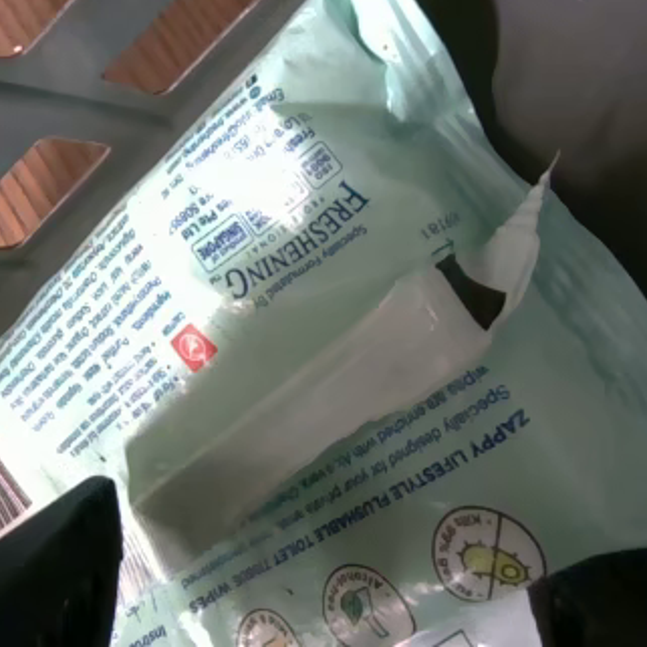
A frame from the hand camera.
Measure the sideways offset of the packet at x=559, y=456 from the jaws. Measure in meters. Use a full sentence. The lateral move that lines the hand up with the packet at x=559, y=456 is 0.029 meters right.
